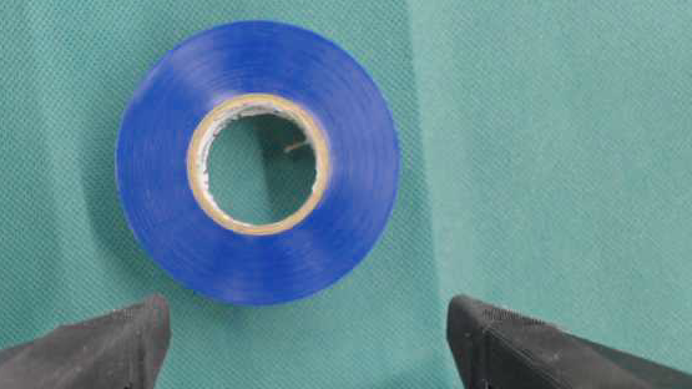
The real width of the blue tape roll at pixel (231,61) is roughly 0.074 meters.
